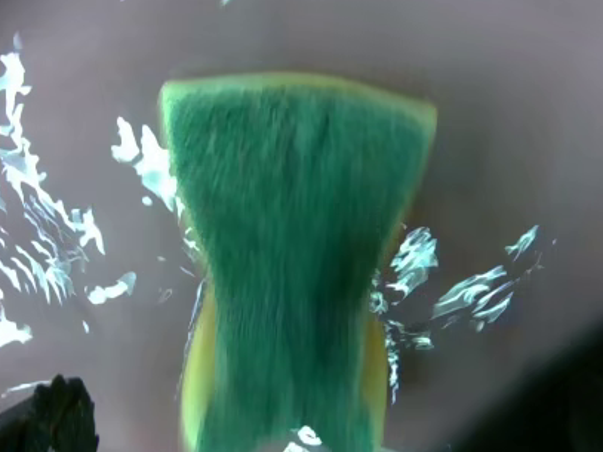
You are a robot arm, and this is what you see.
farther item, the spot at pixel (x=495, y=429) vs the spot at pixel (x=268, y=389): spot at pixel (x=495, y=429)
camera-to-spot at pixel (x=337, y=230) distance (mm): 95
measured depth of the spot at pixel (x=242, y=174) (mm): 91
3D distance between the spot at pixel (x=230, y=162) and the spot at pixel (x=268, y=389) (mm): 52
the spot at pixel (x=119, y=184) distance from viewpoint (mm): 119
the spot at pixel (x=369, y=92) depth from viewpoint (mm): 110
